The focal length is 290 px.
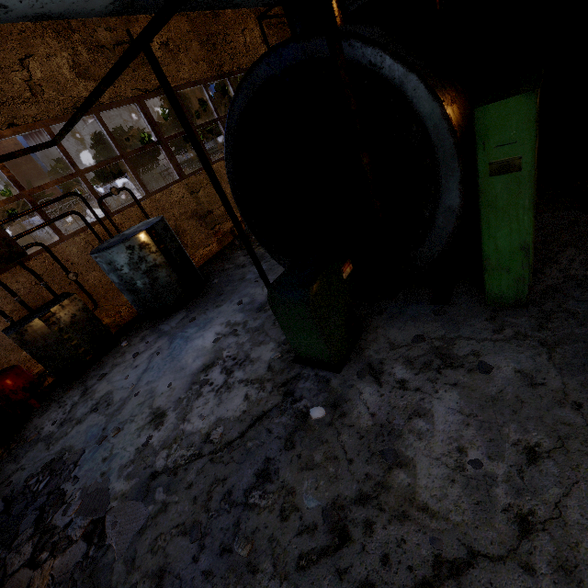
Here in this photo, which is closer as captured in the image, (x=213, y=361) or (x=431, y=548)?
(x=431, y=548)

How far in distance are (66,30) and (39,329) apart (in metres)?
7.31

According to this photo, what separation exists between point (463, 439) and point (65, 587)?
4.37 m

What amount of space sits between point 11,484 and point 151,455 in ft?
9.01

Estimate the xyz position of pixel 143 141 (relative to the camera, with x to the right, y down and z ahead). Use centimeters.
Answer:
(-1764, -1786, 3453)

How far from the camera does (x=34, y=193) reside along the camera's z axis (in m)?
6.93

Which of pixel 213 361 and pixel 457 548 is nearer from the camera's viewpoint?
pixel 457 548

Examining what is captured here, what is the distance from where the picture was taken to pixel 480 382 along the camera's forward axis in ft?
10.4

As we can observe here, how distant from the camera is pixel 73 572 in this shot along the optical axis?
3.18m

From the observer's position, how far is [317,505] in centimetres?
281

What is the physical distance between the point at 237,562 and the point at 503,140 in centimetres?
467

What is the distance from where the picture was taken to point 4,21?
20.9ft

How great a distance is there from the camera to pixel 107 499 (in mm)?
3781

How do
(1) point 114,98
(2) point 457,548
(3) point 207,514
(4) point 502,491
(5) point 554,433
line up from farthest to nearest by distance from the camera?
(1) point 114,98 → (3) point 207,514 → (5) point 554,433 → (4) point 502,491 → (2) point 457,548

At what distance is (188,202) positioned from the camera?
9.91 metres

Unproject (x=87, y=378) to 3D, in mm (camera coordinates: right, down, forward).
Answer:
(-4675, 1926, 6664)

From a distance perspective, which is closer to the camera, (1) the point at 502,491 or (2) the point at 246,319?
(1) the point at 502,491

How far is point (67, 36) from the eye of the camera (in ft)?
23.8

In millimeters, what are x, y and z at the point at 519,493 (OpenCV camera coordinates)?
(1794, 1589, 2338)

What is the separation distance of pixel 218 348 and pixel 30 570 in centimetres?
347

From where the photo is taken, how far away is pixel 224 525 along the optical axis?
9.80 ft

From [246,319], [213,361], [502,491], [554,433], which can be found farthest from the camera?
[246,319]

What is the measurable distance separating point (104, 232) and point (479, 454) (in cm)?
925
